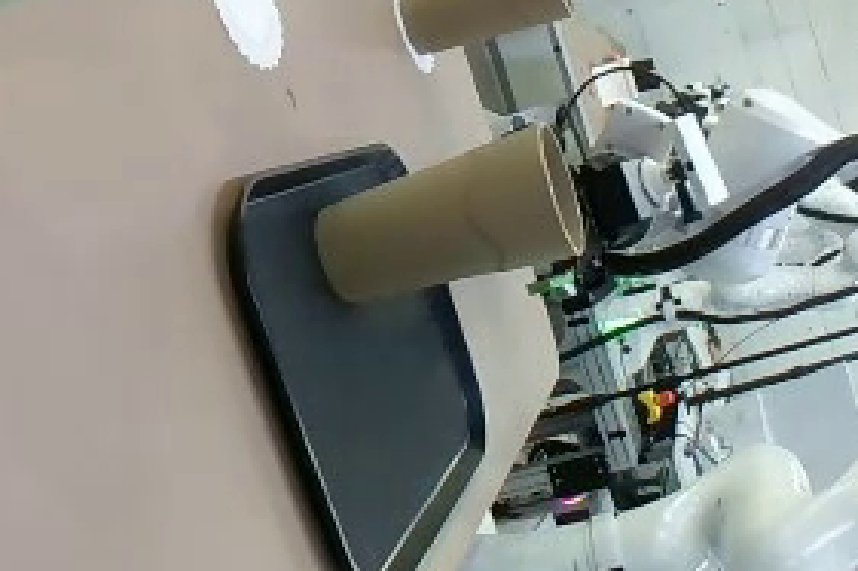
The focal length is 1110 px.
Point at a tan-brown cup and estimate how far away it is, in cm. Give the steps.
Location: (496, 209)
Edges: (318, 255), (571, 186)
Span in pixels = √((571 - 318)² + (255 - 186)²) = 262 px
Actual span ≈ 16.6 cm
Distance from the camera = focal length · actual span / span in pixels = 1110 · 16.6 / 262 = 70.3 cm
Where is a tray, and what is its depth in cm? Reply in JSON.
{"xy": [374, 383], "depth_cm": 77.5}
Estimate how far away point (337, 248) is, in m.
0.686
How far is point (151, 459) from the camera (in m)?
0.467
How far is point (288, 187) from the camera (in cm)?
70.0
